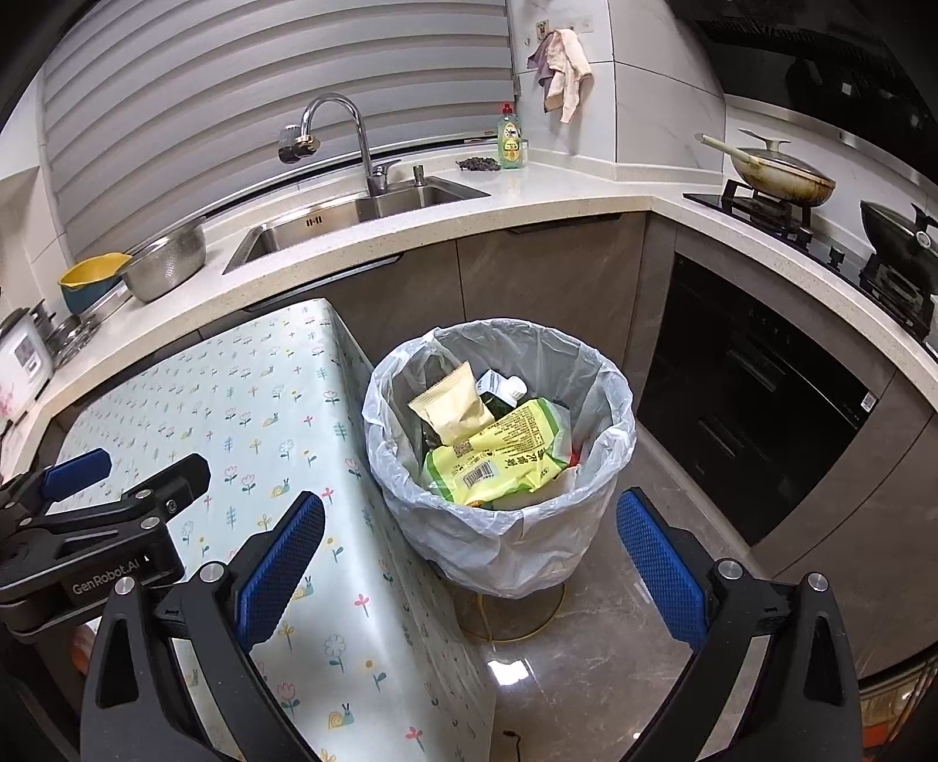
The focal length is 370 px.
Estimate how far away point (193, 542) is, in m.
0.238
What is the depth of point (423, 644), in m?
0.223
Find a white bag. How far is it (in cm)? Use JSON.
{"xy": [509, 554], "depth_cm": 28.3}
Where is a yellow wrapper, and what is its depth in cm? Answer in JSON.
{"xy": [522, 451], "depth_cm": 38.9}
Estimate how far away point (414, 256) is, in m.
0.616
